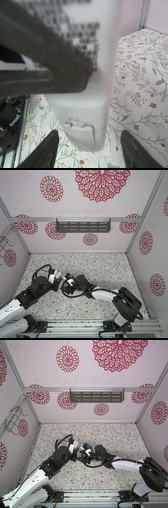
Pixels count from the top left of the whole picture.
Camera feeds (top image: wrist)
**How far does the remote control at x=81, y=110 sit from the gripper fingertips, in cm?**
Approximately 4.4 centimetres.

